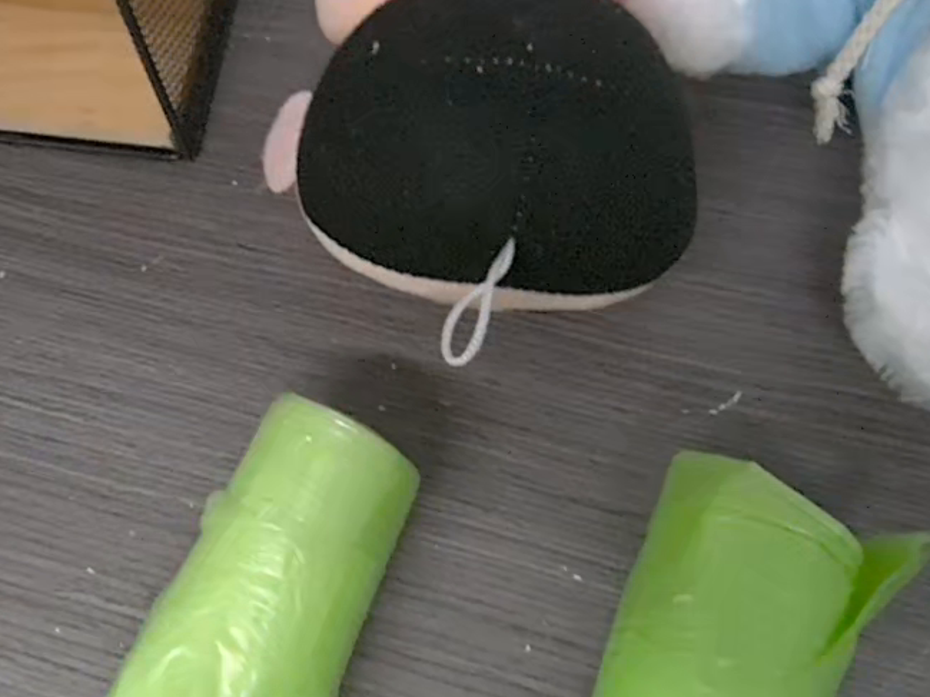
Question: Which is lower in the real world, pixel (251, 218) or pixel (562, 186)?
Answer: Pixel (251, 218)

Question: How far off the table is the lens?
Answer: ~30.6 cm

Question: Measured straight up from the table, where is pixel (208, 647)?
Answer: ~4.8 cm

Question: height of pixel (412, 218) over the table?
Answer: ~7.4 cm

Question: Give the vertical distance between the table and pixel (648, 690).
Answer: ~4.2 cm

